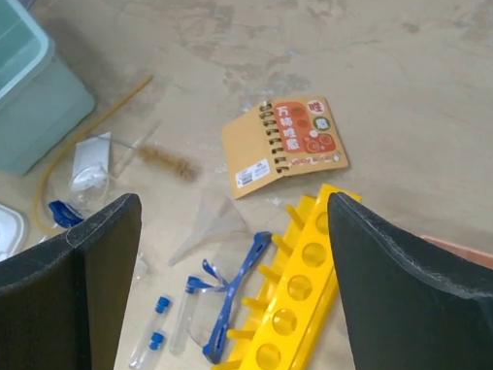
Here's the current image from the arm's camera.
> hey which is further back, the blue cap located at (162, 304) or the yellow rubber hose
The yellow rubber hose
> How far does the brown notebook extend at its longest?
14.1 centimetres
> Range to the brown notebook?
50.4 centimetres
